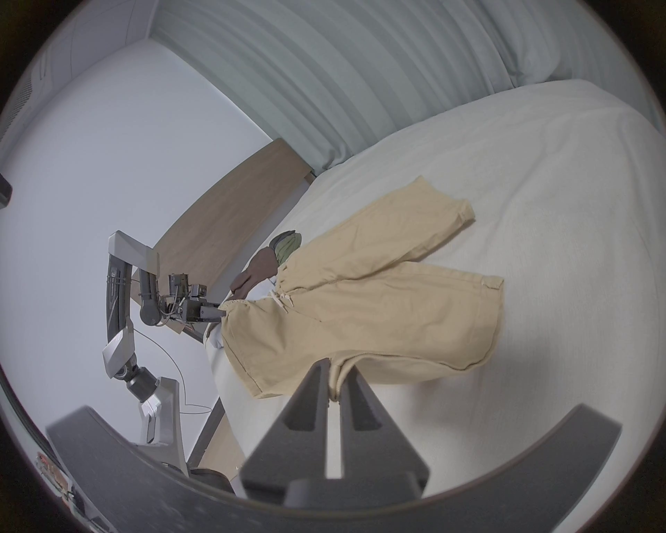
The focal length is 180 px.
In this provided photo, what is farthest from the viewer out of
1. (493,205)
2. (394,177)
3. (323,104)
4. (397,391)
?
(323,104)

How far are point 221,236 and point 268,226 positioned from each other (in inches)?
12.78

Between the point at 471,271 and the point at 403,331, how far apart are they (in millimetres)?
107

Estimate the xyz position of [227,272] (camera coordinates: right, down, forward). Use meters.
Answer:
(-0.621, 0.031, 0.983)

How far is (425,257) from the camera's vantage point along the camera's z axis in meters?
0.240

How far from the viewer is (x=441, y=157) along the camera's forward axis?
15.26 inches

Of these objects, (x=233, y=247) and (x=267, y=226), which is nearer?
(x=233, y=247)

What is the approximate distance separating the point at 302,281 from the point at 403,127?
3.748 ft

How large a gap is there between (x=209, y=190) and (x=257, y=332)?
1061 mm

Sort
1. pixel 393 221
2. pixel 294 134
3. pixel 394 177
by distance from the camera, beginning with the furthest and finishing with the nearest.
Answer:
pixel 294 134 → pixel 394 177 → pixel 393 221

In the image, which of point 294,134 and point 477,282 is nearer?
point 477,282

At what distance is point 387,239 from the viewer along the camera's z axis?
0.961ft

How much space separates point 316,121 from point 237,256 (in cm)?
107.8

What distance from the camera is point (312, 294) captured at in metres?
0.345

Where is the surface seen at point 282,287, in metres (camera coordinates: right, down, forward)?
(-0.120, 0.049, 0.429)

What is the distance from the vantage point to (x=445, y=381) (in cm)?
13.4

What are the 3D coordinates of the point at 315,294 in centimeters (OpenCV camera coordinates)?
(-3.2, 5.2, 34.1)

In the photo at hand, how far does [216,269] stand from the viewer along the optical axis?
93.4 centimetres

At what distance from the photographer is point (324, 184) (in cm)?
103.7

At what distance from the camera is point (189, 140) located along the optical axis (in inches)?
34.23

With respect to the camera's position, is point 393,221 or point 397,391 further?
point 393,221

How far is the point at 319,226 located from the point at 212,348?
639 mm

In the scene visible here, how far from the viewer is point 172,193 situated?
0.832 metres
